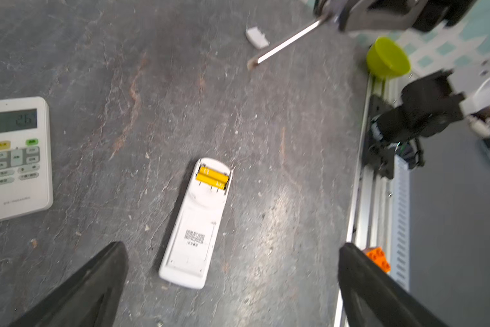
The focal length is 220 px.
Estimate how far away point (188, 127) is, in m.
0.341
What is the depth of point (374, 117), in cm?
48.3
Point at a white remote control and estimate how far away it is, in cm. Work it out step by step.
Location: (17, 182)
Edge pixels: (13, 98), (17, 216)
Size in the image = sqrt((17 - 13)^2 + (216 - 98)^2) = 118 px
Actual size: about 13.1 cm
Distance = focal length * actual size / size in the image = 220 * 13.1 / 118 = 24.4 cm
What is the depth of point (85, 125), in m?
0.292
